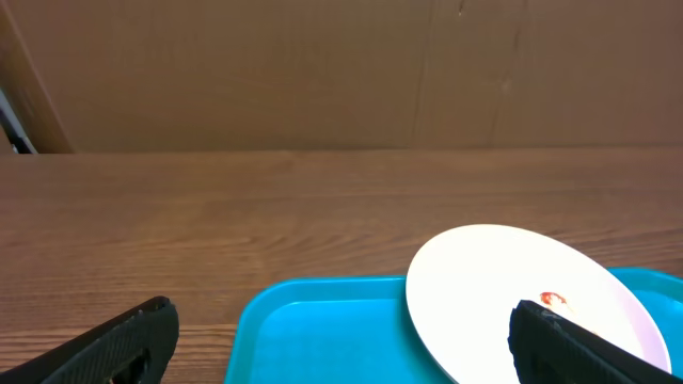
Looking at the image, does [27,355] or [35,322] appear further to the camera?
[35,322]

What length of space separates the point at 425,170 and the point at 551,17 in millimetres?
291

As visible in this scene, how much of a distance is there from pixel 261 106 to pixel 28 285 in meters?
0.370

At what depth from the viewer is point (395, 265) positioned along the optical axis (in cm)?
35.6

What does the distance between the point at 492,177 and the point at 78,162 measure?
2.163ft

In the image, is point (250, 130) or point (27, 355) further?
point (250, 130)

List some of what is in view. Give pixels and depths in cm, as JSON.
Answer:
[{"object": "tray", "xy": [321, 331], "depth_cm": 28.4}, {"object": "brown cardboard wall", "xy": [321, 64], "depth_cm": 53.2}]

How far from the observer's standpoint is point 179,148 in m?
0.600

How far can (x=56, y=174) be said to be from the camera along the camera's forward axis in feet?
1.730

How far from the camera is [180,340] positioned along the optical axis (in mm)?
278

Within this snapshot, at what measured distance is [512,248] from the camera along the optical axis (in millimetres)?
332

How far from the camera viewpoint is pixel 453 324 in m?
0.281

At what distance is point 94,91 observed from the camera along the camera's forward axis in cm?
54.3

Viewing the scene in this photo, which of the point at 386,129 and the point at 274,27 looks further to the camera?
the point at 386,129

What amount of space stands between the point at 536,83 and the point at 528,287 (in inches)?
15.54

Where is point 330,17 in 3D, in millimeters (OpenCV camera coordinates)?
(-19, -253, 497)

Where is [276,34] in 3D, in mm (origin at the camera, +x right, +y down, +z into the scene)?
(-98, -233, 507)

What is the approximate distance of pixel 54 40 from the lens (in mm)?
501
